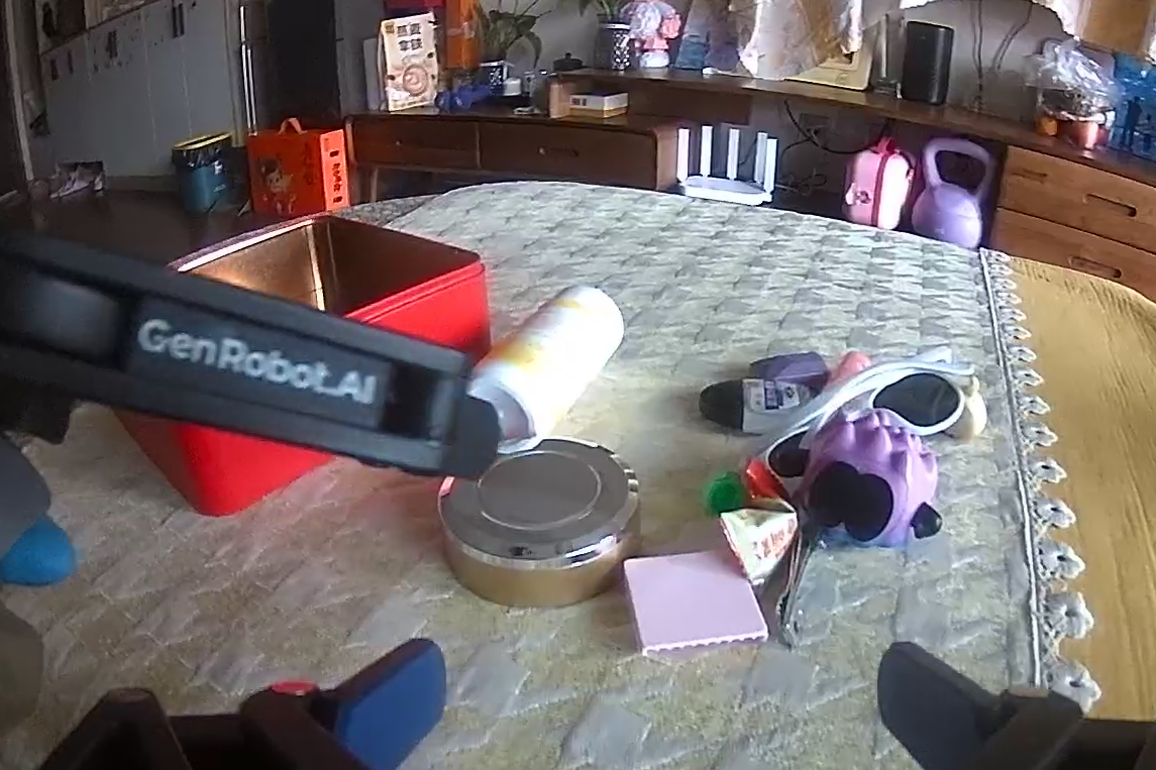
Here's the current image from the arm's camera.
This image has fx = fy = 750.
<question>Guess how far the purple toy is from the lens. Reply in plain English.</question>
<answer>The purple toy lies at roughly 26.4 centimeters from the camera.</answer>
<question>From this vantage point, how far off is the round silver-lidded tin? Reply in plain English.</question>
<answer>Seen from the camera, the round silver-lidded tin lies at a depth of 25.9 centimeters.</answer>
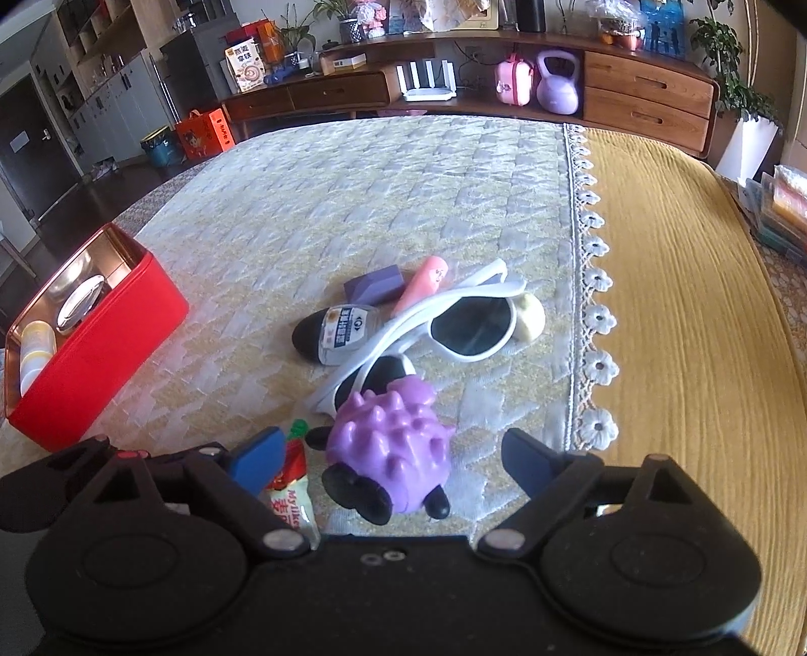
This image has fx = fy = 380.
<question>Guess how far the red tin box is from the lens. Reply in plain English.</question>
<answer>The red tin box lies at roughly 21.0 centimeters from the camera.</answer>
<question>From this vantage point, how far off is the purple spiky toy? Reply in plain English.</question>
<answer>Seen from the camera, the purple spiky toy lies at a depth of 12.9 centimeters.</answer>
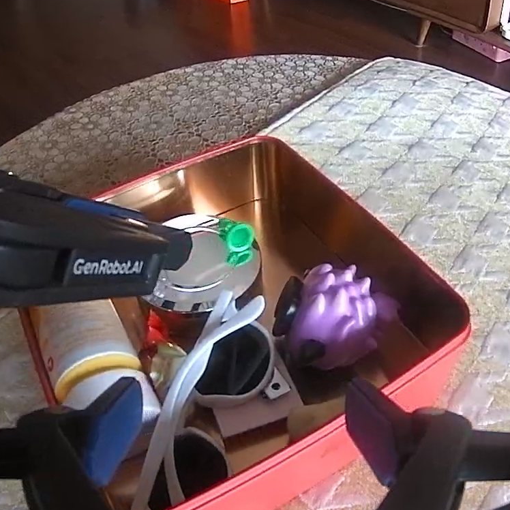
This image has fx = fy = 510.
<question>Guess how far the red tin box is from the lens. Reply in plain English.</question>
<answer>The red tin box lies at roughly 20.5 centimeters from the camera.</answer>
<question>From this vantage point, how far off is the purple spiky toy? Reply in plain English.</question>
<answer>Seen from the camera, the purple spiky toy lies at a depth of 23.0 centimeters.</answer>
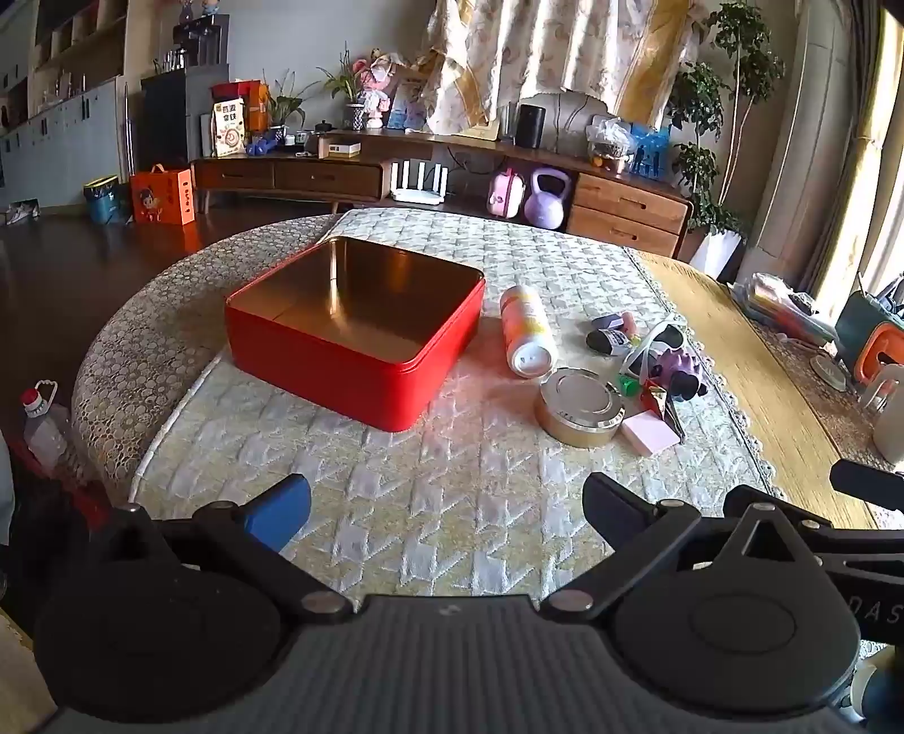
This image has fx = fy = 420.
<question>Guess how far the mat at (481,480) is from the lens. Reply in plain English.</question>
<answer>The mat lies at roughly 28.7 centimeters from the camera.</answer>
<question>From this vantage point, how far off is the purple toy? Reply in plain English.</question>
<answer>Seen from the camera, the purple toy lies at a depth of 35.7 centimeters.</answer>
